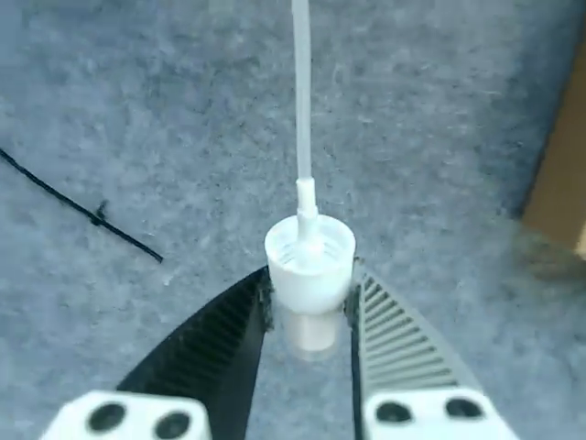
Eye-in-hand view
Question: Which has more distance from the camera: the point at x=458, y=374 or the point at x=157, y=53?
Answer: point at x=157, y=53

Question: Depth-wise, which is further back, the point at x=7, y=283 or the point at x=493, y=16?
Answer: point at x=7, y=283

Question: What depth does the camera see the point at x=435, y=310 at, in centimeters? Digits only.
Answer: 19.9

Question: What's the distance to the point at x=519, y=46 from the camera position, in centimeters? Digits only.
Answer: 17.2

